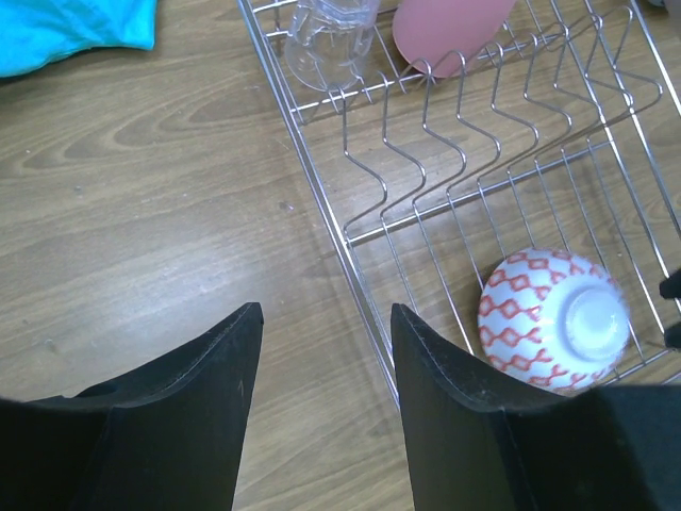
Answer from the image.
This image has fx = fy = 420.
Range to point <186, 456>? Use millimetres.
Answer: The camera is 79 millimetres from point <186, 456>.
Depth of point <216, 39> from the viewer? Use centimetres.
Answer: Its depth is about 33.6 centimetres.
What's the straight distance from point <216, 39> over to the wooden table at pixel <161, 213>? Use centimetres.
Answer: About 15.0 centimetres apart.
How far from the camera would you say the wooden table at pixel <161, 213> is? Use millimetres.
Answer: Maybe 313 millimetres.
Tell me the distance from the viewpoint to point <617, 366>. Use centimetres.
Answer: It's roughly 38.2 centimetres from the lens.
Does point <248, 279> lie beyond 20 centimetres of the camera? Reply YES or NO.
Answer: YES
